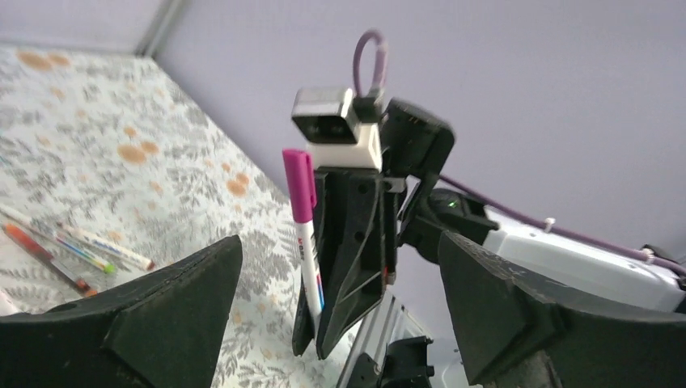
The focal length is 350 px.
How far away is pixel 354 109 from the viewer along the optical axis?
0.240 metres

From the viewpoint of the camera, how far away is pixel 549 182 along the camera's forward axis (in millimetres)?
626

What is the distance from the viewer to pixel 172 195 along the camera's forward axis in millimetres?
538

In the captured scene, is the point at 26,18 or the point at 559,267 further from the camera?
the point at 26,18

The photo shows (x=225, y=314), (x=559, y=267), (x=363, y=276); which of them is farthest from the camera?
(x=559, y=267)

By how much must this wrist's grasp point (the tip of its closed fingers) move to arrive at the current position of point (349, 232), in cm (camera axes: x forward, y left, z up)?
(9.0, -0.5, -0.5)

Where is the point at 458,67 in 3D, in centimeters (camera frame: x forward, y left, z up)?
(61.7, -20.2, 23.2)

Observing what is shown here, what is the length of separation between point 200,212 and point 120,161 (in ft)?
0.444

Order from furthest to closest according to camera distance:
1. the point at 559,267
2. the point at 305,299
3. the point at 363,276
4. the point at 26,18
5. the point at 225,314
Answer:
the point at 26,18, the point at 559,267, the point at 363,276, the point at 305,299, the point at 225,314

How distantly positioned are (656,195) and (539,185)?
17.8cm

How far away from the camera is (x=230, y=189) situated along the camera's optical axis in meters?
0.644

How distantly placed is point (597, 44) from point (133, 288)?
69.9 cm

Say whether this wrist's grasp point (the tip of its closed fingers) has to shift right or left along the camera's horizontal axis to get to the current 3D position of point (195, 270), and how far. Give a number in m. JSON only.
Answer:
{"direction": "left", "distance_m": 0.042}

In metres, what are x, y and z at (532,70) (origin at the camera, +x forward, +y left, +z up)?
(0.583, -0.318, 0.215)

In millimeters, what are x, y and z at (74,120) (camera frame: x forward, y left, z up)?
(505, 398, 114)

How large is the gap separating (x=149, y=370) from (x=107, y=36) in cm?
80.0

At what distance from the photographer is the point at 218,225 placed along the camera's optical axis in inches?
22.20

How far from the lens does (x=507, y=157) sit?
63.5cm

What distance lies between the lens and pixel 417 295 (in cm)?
77.6

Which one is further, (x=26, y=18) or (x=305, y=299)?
(x=26, y=18)

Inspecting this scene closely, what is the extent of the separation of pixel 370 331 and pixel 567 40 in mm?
600

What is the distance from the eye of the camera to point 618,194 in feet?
1.963

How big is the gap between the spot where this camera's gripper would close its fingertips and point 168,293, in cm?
7.5

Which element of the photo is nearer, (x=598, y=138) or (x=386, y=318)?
(x=598, y=138)

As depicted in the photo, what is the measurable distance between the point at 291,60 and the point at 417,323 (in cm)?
62.7

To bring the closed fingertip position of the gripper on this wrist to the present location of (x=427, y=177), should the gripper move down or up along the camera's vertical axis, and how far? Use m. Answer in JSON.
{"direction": "up", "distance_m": 0.037}

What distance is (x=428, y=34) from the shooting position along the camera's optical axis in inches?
24.27
